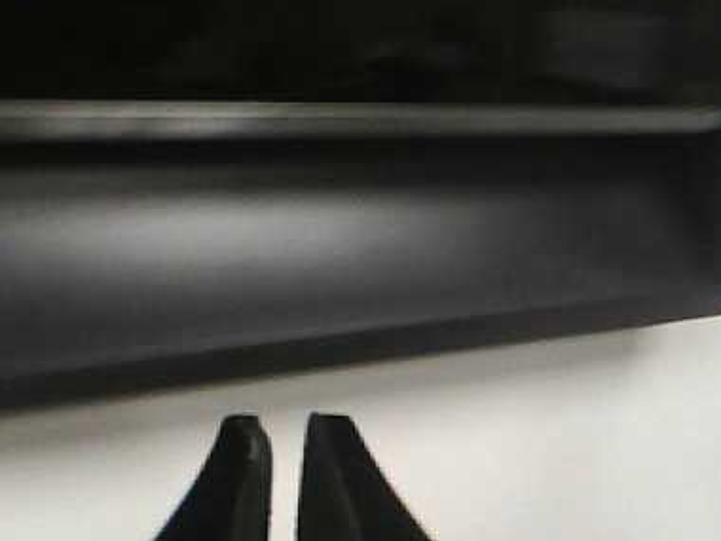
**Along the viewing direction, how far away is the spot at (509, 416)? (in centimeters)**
60.0 centimeters

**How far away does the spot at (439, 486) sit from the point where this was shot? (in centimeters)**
58.1 centimeters

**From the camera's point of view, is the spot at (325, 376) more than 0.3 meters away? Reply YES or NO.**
YES

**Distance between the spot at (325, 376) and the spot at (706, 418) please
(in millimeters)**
316 millimeters

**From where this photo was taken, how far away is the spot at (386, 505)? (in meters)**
0.091 meters

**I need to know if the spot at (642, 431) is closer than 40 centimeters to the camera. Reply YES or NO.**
NO

